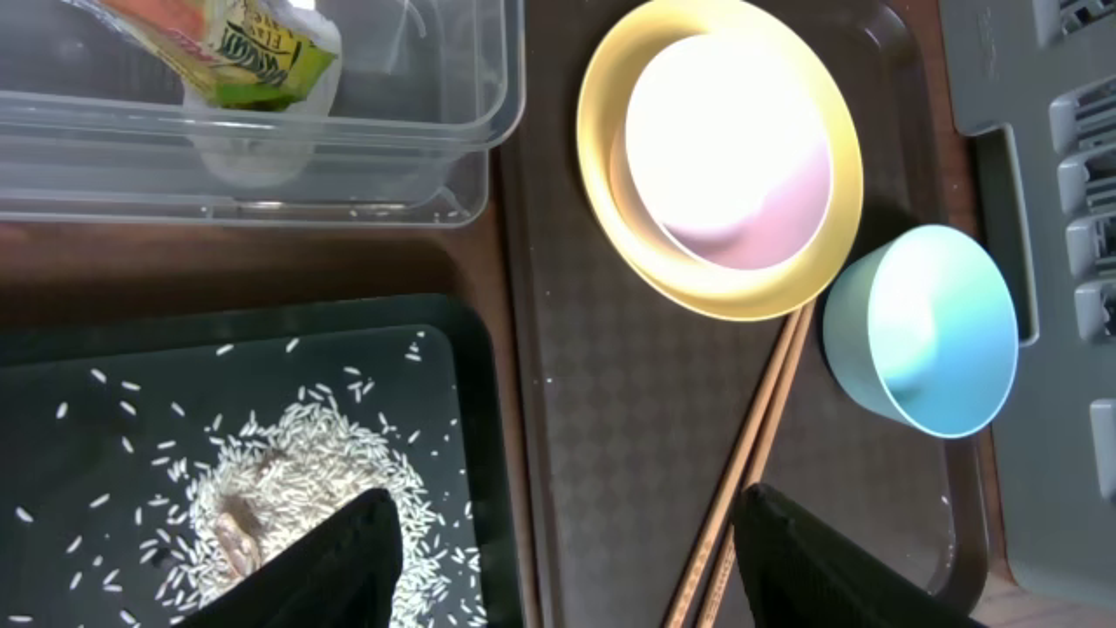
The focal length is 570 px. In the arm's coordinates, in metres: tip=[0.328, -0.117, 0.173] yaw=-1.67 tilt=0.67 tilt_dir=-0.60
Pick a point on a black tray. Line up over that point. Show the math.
Black tray: at (67, 463)
Spot straight below the gripper: (421, 432)
Offset right in the image ~ -0.132 m
Offset up in the image ~ -0.010 m
Image right, in the arm's axes = (cos(yaw), sin(yaw)) = (cos(-1.67), sin(-1.67)) = (-0.099, -0.995)
Image up, in the arm's axes = (-sin(yaw), cos(yaw)) = (0.995, -0.099)
Move = offset right * image right + offset up * image up = -0.132 * (-0.099, -0.995) + (-0.010) * (0.995, -0.099) = (0.003, 0.132) m
Target = tip + move = (0.328, -0.117) + (0.003, 0.132) = (0.331, 0.015) m
Distance to move = sqrt(0.003**2 + 0.132**2) = 0.132 m
Lined up before moving (within 0.02 m)? 0.132 >= 0.02, so no
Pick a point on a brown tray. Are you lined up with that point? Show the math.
Brown tray: at (640, 372)
Spot straight below the gripper: (421, 432)
Offset right in the image ~ 0.113 m
Offset up in the image ~ 0.029 m
Image right, in the arm's axes = (cos(yaw), sin(yaw)) = (cos(-1.67), sin(-1.67)) = (-0.099, -0.995)
Image up, in the arm's axes = (-sin(yaw), cos(yaw)) = (0.995, -0.099)
Move = offset right * image right + offset up * image up = 0.113 * (-0.099, -0.995) + 0.029 * (0.995, -0.099) = (0.018, -0.115) m
Target = tip + move = (0.328, -0.117) + (0.018, -0.115) = (0.346, -0.232) m
Distance to move = sqrt(0.018**2 + (-0.115)**2) = 0.116 m
Lined up (within 0.02 m)? 0.116 >= 0.02, so no
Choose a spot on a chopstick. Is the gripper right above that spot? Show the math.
Chopstick: at (792, 337)
Spot straight below the gripper: (421, 432)
Offset right in the image ~ 0.212 m
Offset up in the image ~ 0.052 m
Image right, in the arm's axes = (cos(yaw), sin(yaw)) = (cos(-1.67), sin(-1.67)) = (-0.099, -0.995)
Image up, in the arm's axes = (-sin(yaw), cos(yaw)) = (0.995, -0.099)
Move = offset right * image right + offset up * image up = 0.212 * (-0.099, -0.995) + 0.052 * (0.995, -0.099) = (0.031, -0.216) m
Target = tip + move = (0.328, -0.117) + (0.031, -0.216) = (0.359, -0.333) m
Distance to move = sqrt(0.031**2 + (-0.216)**2) = 0.218 m
Lined up (within 0.02 m)? 0.218 >= 0.02, so no
